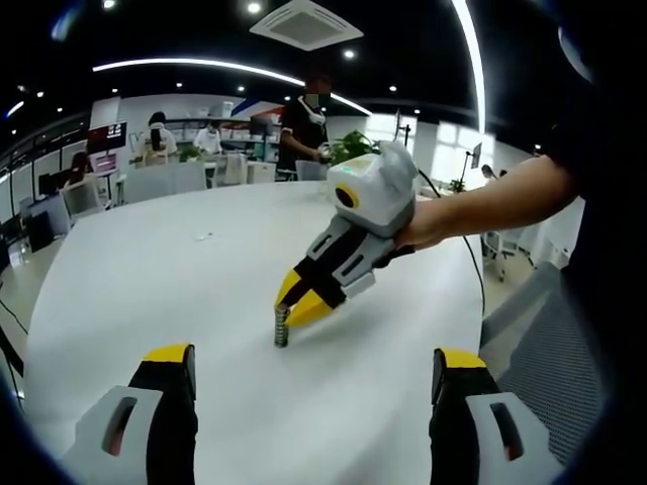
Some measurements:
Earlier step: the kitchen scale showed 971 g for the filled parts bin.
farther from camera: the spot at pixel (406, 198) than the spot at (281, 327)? No.
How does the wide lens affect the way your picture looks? The picture has strong fisheye distortion, with curved lines and dark corners.
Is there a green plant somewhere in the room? Yes, there is a green plant beyond the handheld device.
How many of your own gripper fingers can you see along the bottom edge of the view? Two of my gripper fingers are visible.
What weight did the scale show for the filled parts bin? 971 g
